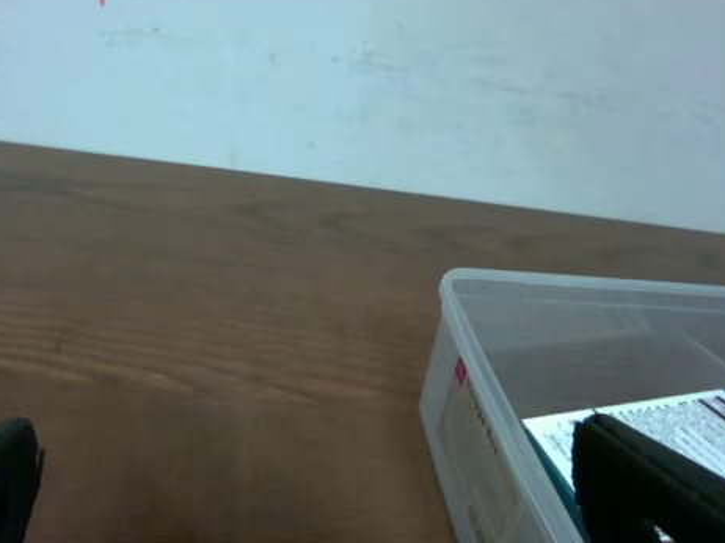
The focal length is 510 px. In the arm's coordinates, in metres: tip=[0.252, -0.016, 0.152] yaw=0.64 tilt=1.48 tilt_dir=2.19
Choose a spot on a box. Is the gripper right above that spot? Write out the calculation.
Box: at (557, 344)
Going straight down, the gripper lands: below the image
Gap right in the image: about 0.170 m
Gap up in the image: about 0.186 m
Image right, in the arm's axes = (cos(yaw), sin(yaw)) = (cos(0.64), sin(0.64)) = (0.802, 0.597)
Image up, in the arm's axes = (-sin(yaw), cos(yaw)) = (-0.597, 0.802)
Move = gap right * image right + gap up * image up = 0.170 * (0.802, 0.597) + 0.186 * (-0.597, 0.802) = (0.025, 0.251) m
New position = tip + move = (0.252, -0.016) + (0.025, 0.251) = (0.277, 0.235) m
Distance to move = sqrt(0.025^2 + 0.251^2) = 0.252 m
Lined up (within 0.02 m)? 0.252 >= 0.02, so no
